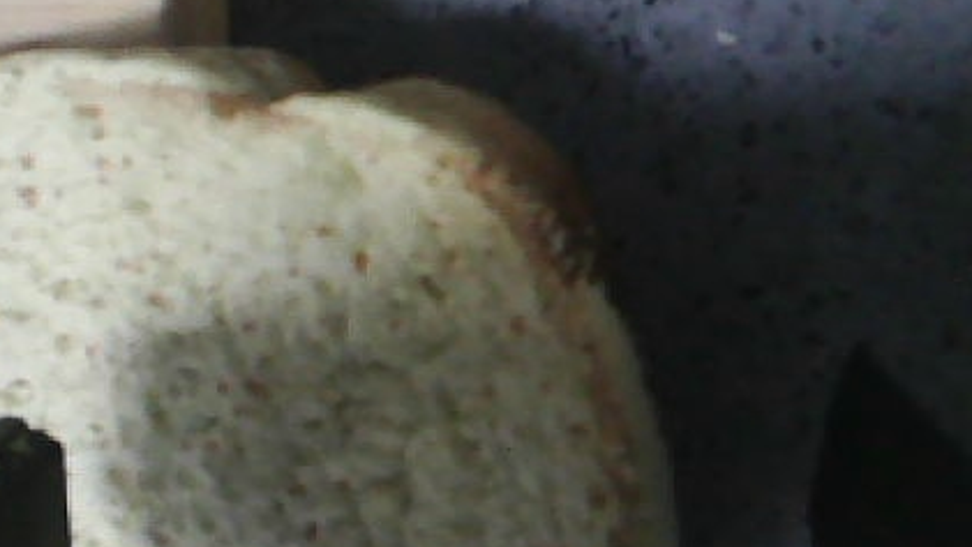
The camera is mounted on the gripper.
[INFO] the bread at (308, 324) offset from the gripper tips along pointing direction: 1.6 cm
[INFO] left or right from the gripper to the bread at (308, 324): left
